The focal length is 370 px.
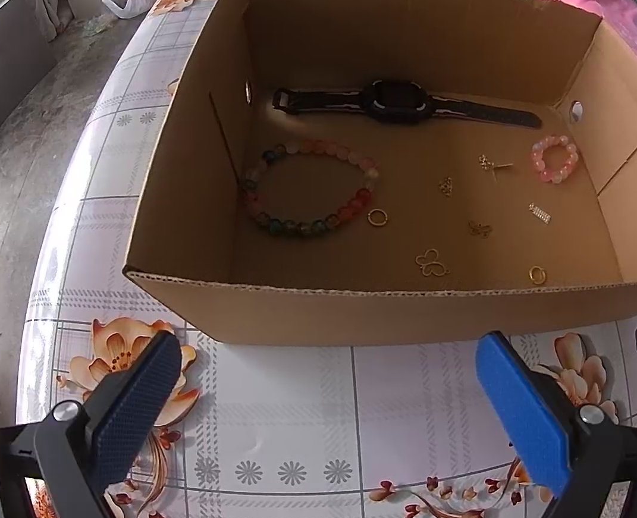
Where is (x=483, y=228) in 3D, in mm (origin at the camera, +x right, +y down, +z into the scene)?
(111, -19, 229)

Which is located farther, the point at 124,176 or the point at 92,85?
the point at 92,85

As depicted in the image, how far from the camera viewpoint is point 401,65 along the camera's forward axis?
259 millimetres

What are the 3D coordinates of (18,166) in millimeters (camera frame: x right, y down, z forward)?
(-970, -279, 857)

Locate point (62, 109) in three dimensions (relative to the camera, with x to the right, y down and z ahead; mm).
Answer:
(-875, -490, 943)

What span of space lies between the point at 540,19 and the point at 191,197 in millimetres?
283

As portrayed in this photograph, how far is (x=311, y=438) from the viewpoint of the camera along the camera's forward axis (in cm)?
18.5

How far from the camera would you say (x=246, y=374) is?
20.0 centimetres

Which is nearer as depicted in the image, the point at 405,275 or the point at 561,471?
the point at 561,471

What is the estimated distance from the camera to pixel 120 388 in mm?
77

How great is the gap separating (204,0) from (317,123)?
29.5 cm

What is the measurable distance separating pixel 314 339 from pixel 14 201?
1.119 meters

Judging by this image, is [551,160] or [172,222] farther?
[551,160]

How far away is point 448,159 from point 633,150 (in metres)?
0.152

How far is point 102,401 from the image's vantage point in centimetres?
7.1

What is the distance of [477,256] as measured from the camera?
22.2 cm

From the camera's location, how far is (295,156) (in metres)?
0.254

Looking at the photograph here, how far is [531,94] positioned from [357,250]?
231 millimetres

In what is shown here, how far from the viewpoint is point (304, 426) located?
7.39 inches

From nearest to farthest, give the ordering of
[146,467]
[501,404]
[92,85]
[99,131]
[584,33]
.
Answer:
[501,404] < [146,467] < [584,33] < [99,131] < [92,85]

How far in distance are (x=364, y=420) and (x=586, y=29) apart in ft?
1.105

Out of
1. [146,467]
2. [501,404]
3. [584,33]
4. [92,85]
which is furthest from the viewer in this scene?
[92,85]

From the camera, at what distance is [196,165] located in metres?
0.161
